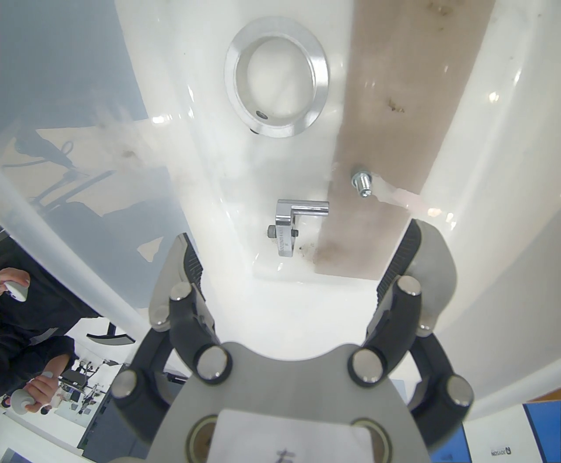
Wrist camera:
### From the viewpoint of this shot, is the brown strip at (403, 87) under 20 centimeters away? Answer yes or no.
Yes.

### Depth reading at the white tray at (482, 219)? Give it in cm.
14.8 centimeters.

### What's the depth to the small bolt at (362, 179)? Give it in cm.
12.4 centimeters.

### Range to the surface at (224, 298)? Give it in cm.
25.2 centimeters.

